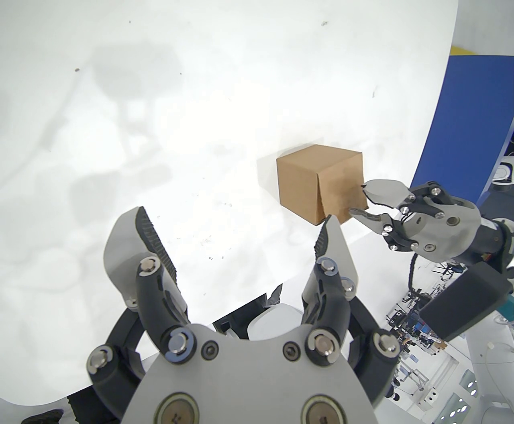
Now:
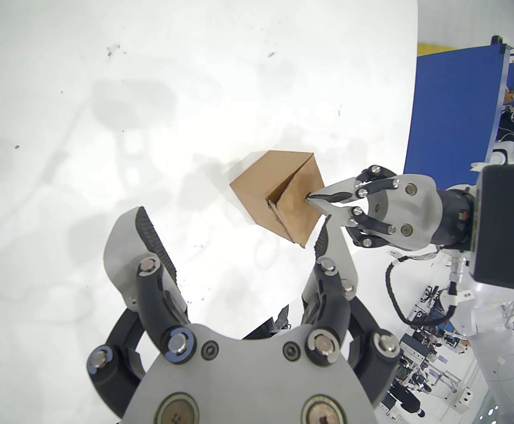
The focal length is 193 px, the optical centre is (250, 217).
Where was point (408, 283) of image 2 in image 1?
[394, 282]
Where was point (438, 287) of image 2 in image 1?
[421, 290]
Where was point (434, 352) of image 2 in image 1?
[407, 350]
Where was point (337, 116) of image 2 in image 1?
[368, 107]
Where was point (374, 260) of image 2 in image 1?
[366, 256]
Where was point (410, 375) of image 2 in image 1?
hidden
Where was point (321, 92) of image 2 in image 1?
[359, 82]
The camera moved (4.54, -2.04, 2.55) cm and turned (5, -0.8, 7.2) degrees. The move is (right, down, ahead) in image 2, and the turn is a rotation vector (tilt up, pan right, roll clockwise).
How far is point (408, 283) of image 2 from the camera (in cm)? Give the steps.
Match in image 1: (394, 282)
Lens distortion: too large to triangulate
Estimated depth ≈ 375.3 cm
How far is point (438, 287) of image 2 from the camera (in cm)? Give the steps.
Match in image 1: (421, 290)
Lens distortion: too large to triangulate
Estimated depth ≈ 487.5 cm
